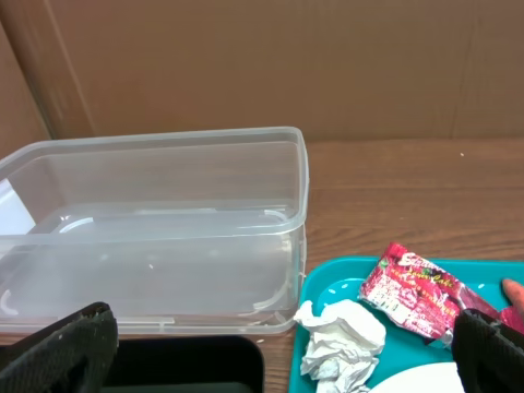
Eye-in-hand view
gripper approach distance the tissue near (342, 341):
4 inches.
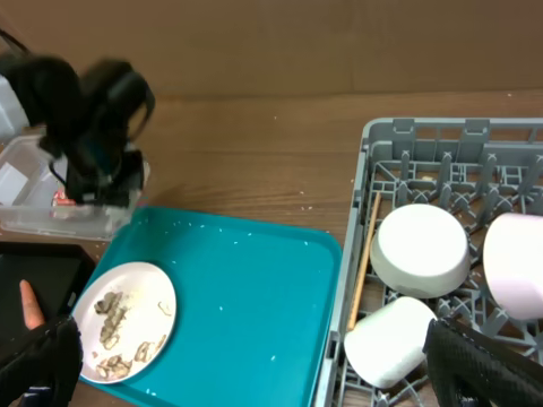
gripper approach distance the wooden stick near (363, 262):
13 inches.
